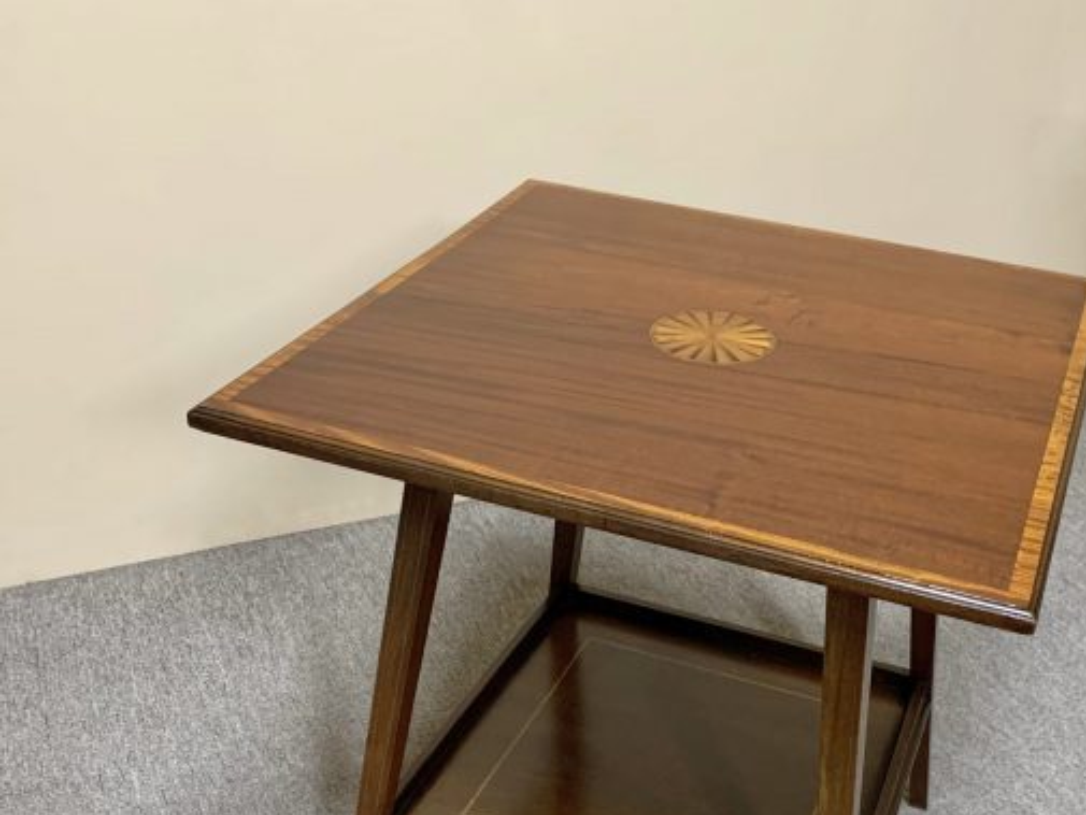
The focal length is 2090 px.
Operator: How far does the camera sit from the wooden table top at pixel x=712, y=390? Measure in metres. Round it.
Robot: around 1.81 metres
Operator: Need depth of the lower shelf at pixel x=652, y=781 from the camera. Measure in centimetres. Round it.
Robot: around 208 centimetres
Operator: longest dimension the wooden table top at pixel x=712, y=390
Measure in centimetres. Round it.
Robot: around 75 centimetres
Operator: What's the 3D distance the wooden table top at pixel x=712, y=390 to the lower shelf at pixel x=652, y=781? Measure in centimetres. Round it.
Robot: around 45 centimetres
